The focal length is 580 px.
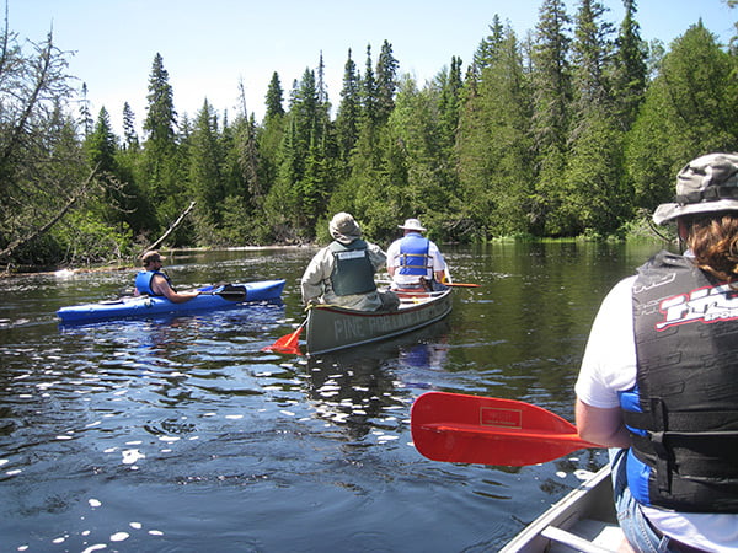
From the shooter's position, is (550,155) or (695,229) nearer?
(695,229)

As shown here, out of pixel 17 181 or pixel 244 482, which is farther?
pixel 17 181

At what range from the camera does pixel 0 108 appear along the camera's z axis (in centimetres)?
1698

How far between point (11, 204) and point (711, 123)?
39505 millimetres

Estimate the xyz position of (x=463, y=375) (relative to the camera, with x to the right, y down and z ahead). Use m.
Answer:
(1.14, 1.20, 7.05)

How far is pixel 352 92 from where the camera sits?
67.2 metres

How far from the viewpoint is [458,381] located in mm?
6781

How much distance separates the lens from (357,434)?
5.13 meters

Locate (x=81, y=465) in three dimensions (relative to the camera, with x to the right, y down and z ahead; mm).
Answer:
(-2230, 1466, 4516)

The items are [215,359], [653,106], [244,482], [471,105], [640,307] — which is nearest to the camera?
[640,307]

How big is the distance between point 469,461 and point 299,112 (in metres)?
67.9

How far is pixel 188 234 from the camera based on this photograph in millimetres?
54594

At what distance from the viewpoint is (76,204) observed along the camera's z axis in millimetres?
19250

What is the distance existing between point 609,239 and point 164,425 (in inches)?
1517

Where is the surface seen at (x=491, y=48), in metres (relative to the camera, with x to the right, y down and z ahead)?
(11.97, -22.31, 56.88)

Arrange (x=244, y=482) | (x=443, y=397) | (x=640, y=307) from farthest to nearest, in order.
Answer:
1. (x=244, y=482)
2. (x=443, y=397)
3. (x=640, y=307)

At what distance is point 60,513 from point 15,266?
70.0ft

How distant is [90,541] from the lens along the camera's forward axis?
343cm

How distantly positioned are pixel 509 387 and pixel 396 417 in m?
1.59

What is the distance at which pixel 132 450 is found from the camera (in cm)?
482

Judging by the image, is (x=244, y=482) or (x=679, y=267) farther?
(x=244, y=482)

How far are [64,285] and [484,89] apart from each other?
41.6 meters

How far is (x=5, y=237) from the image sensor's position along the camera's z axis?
1881 centimetres
